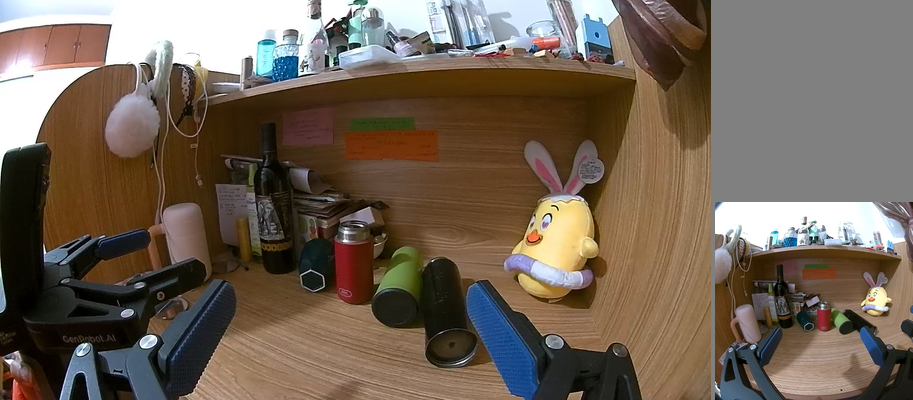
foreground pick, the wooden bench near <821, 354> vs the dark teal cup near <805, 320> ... the wooden bench
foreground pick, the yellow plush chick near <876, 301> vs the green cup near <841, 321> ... the green cup
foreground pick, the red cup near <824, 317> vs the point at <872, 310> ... the red cup near <824, 317>
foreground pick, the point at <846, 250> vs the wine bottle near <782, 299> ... the point at <846, 250>
